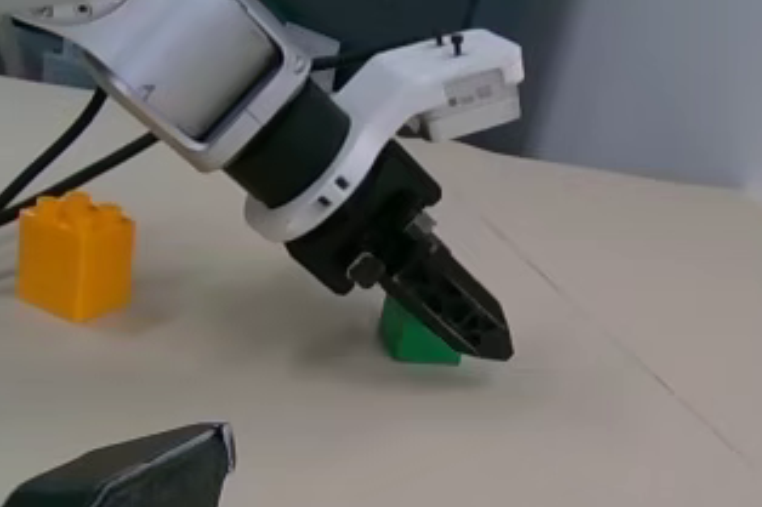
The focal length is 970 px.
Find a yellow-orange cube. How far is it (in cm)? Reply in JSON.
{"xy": [76, 255], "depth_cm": 35.2}
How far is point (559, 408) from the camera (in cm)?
41.8
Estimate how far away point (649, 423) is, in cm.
43.2
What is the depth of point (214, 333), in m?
0.388
